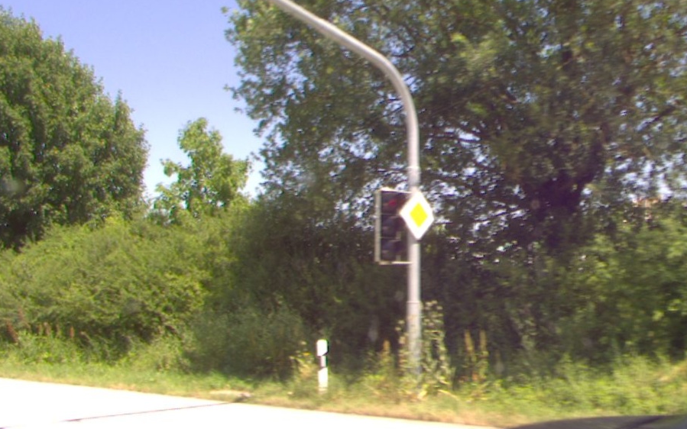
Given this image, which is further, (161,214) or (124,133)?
(124,133)

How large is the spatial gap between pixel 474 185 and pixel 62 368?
10.3 metres

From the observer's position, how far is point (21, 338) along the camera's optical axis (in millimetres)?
23802

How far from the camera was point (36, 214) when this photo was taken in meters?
34.5

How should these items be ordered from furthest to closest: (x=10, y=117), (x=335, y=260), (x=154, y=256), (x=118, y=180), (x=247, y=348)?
1. (x=118, y=180)
2. (x=10, y=117)
3. (x=154, y=256)
4. (x=335, y=260)
5. (x=247, y=348)

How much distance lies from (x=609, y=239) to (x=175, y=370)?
10018 millimetres

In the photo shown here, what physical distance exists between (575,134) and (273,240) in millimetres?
9420

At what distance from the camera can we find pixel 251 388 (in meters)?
15.1

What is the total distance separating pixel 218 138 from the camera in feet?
85.3

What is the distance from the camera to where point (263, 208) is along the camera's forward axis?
841 inches

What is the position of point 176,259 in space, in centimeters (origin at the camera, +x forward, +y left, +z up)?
(2207, 455, -127)

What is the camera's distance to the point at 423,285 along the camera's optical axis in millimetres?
15588

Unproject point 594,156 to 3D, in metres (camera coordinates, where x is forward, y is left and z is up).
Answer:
(14.69, -5.04, 1.16)

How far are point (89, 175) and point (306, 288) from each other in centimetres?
1854

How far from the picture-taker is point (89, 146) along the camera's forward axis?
116ft

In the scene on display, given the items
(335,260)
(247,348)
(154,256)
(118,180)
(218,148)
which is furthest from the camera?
(118,180)

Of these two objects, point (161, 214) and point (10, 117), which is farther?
point (10, 117)

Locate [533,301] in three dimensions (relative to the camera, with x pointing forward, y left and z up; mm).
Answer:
(13991, -3641, -1578)

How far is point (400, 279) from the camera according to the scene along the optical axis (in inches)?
656

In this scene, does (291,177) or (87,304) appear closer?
(291,177)

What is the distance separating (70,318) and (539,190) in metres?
15.0

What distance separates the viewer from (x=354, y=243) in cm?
2048

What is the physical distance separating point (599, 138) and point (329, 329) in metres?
7.21
